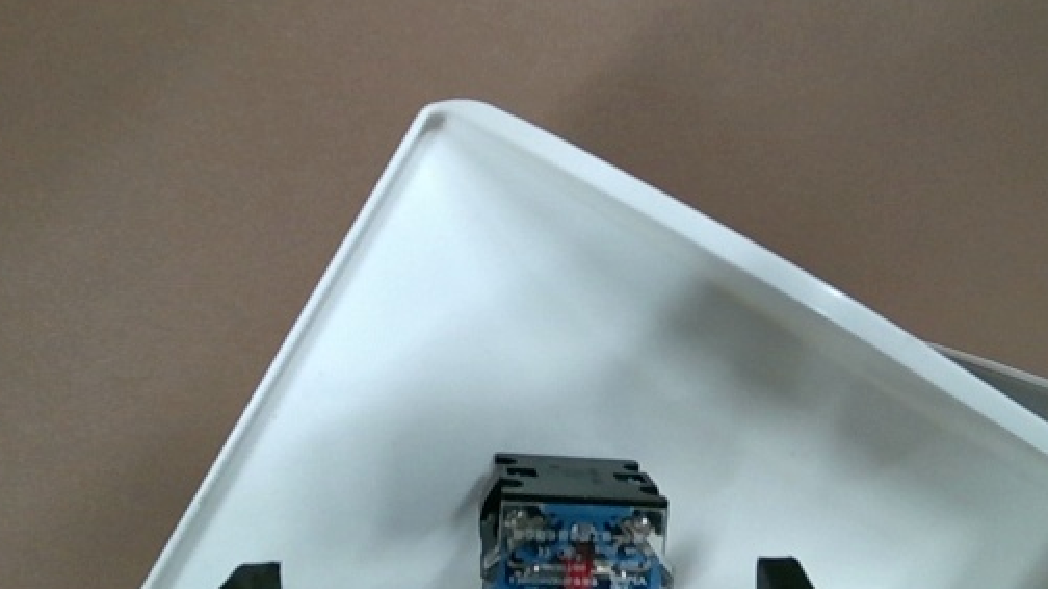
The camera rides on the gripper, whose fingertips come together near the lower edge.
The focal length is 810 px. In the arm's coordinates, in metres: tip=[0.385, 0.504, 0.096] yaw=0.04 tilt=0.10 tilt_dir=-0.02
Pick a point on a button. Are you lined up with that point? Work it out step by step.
Button: pixel (572, 581)
Going straight down, the gripper lands at: (519, 573)
Error right in the picture ≈ 0.010 m
Error up in the picture ≈ 0.005 m
Picture right, in the arm's axes = (cos(yaw), sin(yaw)) = (cos(0.04), sin(0.04)) = (0.999, 0.040)
Picture up, in the arm's axes = (-sin(yaw), cos(yaw)) = (-0.040, 0.999)
Move = error right · picture right + error up · picture up = 0.010 · (0.999, 0.040) + 0.005 · (-0.040, 0.999) = (0.010, 0.005) m
Target = tip + move = (0.385, 0.504) + (0.010, 0.005) = (0.395, 0.509) m
Distance to move = √(0.010² + 0.005²) = 0.011 m
Lined up (within 0.02 m)? 0.011 < 0.02, so yes
